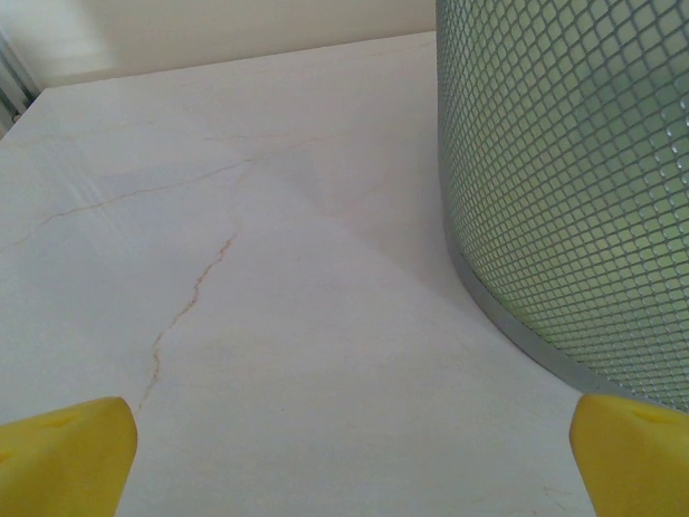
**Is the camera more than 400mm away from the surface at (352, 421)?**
no

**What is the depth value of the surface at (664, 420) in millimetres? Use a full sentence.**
In this image, the depth of the surface at (664, 420) is roughly 77mm.

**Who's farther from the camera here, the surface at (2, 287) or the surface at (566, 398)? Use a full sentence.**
Comparing the surface at (566, 398) and the surface at (2, 287), the more distant object is the surface at (2, 287).

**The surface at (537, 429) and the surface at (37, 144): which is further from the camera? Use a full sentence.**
When the surface at (537, 429) and the surface at (37, 144) are compared by camera distance, the farther is the surface at (37, 144).

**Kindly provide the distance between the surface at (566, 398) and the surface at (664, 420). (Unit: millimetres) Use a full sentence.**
The direct distance between the surface at (566, 398) and the surface at (664, 420) works out to 84mm.

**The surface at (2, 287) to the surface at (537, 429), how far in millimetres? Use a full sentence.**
The surface at (2, 287) and the surface at (537, 429) are 263mm apart.

